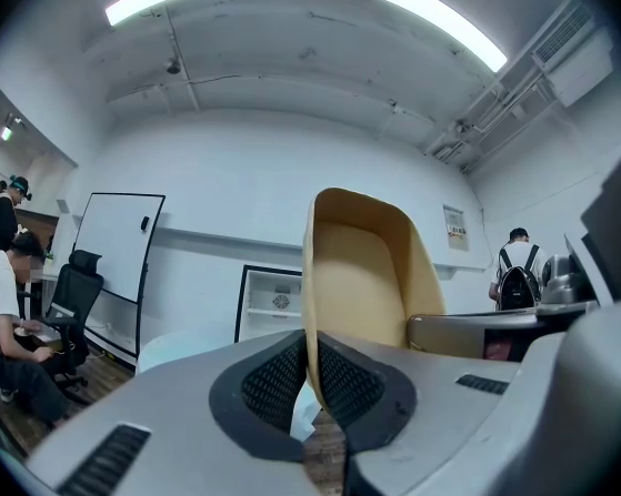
3D distance between point column 377, row 315 and point column 364, row 120 (metres):
2.32
range to point column 391, row 149 (metres):
1.79
farther from lens, point column 238, row 151 or point column 377, row 315:
point column 238, row 151
depth at point column 449, row 243 (metres):
1.60
point column 364, row 120/point column 291, row 242 farther from lens:
point column 364, row 120
